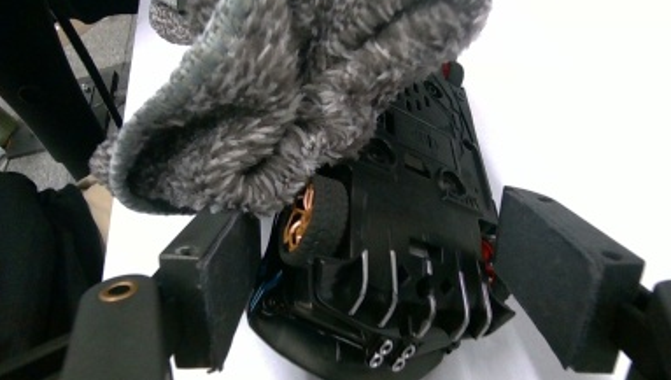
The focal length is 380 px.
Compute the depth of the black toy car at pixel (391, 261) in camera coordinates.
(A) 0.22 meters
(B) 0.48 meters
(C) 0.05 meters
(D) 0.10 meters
(D) 0.10 meters
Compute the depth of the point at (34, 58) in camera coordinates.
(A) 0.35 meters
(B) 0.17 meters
(A) 0.35 meters
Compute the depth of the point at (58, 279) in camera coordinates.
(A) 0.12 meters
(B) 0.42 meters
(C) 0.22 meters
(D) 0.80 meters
(C) 0.22 meters
